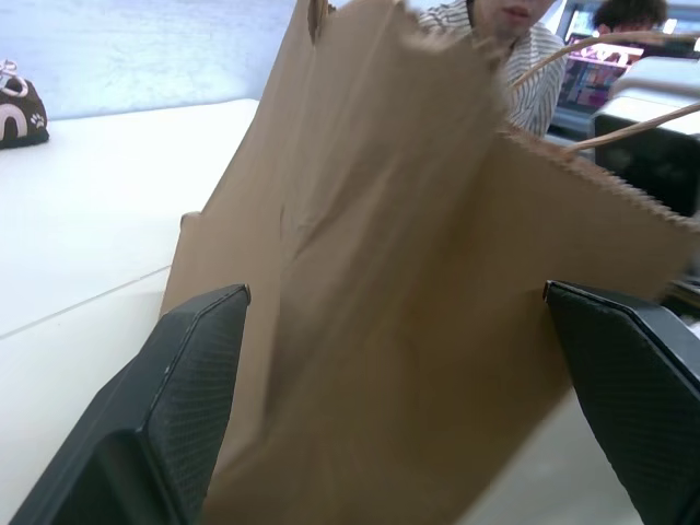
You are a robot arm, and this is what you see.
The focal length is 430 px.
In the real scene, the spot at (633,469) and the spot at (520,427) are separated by 32 millimetres, point to point.
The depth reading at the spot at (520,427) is 101 millimetres.
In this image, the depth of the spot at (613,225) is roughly 85 millimetres.
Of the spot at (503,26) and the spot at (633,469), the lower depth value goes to the spot at (633,469).
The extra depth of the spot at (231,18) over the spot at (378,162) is 722 millimetres.
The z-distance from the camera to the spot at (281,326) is 96 millimetres.
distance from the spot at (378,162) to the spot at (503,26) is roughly 966 millimetres
